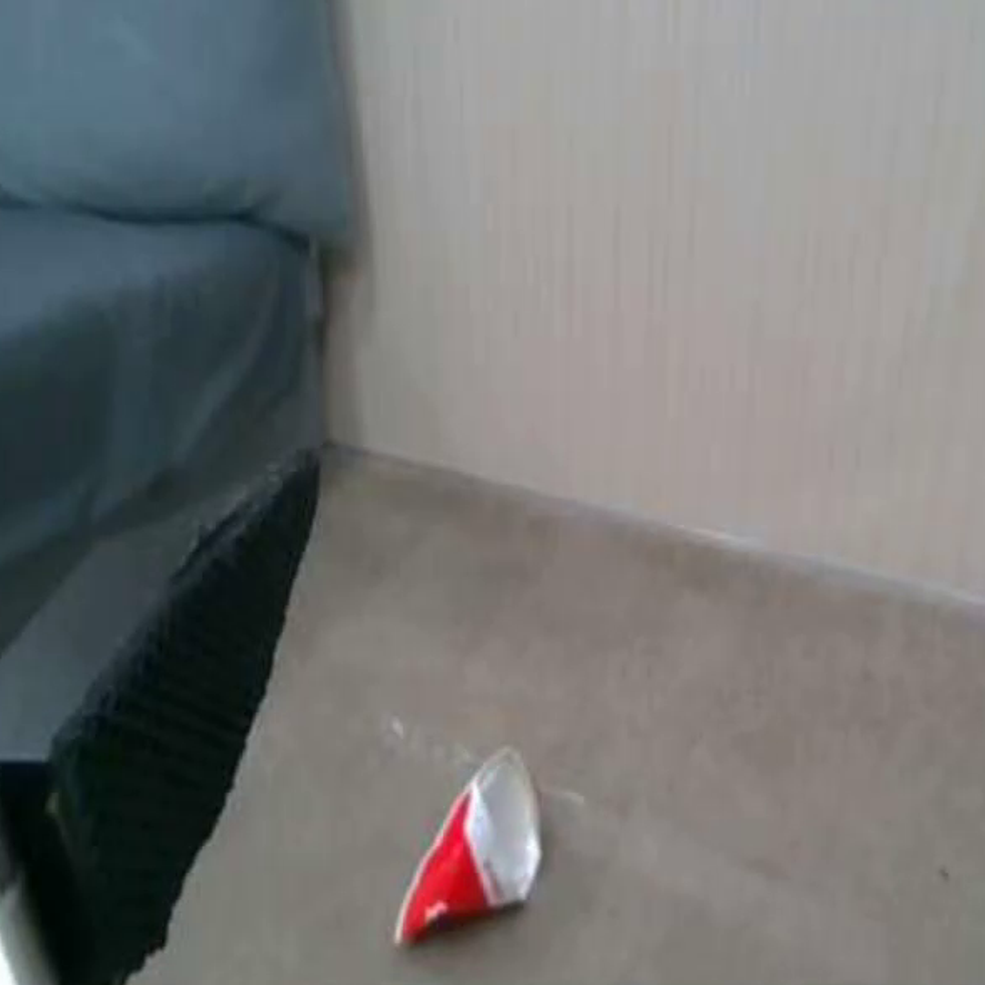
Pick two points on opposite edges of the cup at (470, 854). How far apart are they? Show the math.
Physical size: about 8.5 cm
Edge pixels: (436, 836), (530, 887)
Size in the image = sqrt((530 - 436)^2 + (887 - 836)^2) = 107 px
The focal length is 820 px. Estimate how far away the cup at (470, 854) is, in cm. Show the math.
Depth = focal length * physical size / size in the image = 820 * 8.5 / 107 = 65.1 cm
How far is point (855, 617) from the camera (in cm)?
102.5
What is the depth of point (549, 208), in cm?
108.9
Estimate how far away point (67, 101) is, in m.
1.051
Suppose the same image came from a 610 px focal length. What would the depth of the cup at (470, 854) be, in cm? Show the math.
Depth = focal length * physical size / size in the image = 610 * 8.5 / 107 = 48.5 cm
